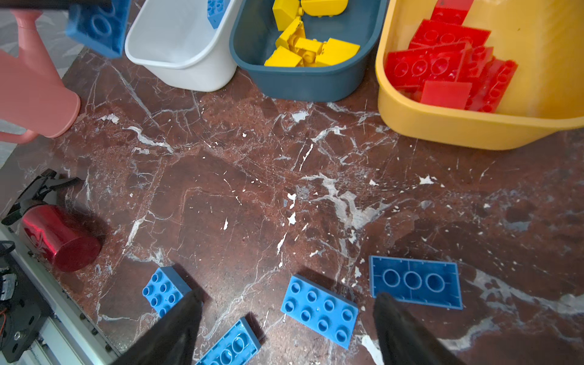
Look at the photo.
**Question:** Turning the picture a quarter turn clockwise, is the blue lego at (422, 282) then above or below the eight-stud blue brick at (167, 288)?
**Answer:** below

**Question:** On which side should I place a label so it stays clear of the blue lego at (422, 282), left or right?
**Answer:** left

